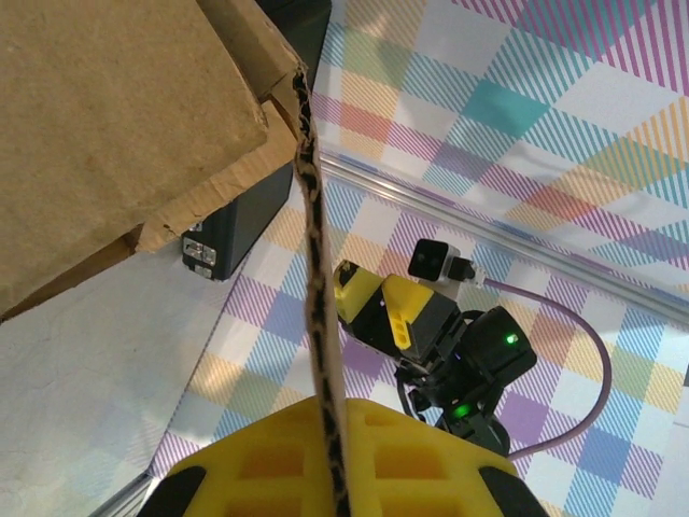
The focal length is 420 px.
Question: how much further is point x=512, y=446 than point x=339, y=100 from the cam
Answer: around 184mm

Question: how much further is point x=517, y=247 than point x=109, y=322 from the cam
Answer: around 479mm

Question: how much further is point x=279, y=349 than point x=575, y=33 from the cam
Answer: around 498mm

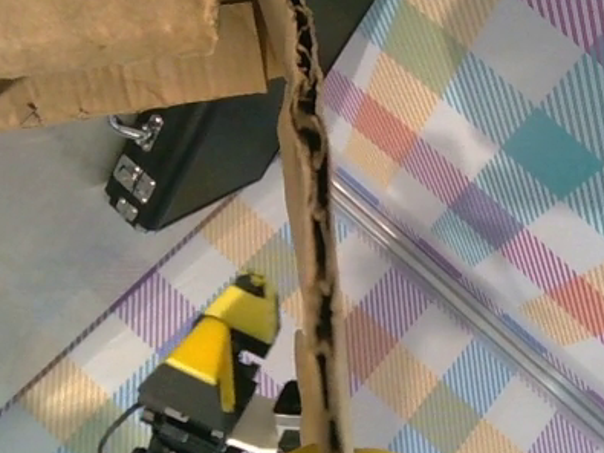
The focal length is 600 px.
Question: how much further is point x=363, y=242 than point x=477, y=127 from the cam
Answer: around 330mm

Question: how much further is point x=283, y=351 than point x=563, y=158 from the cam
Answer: around 318mm

